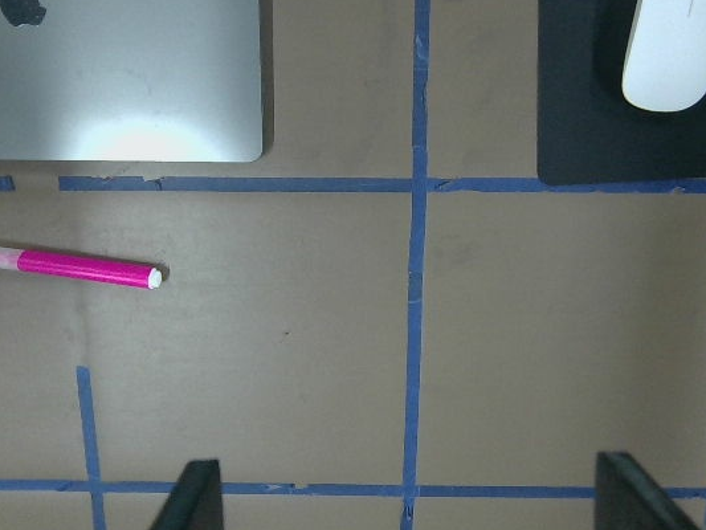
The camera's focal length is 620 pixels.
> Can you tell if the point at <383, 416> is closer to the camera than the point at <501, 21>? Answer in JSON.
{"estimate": false}
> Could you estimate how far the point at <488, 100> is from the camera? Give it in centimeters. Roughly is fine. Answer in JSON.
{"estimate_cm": 40}
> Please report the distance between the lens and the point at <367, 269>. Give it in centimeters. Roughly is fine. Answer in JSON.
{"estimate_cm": 43}
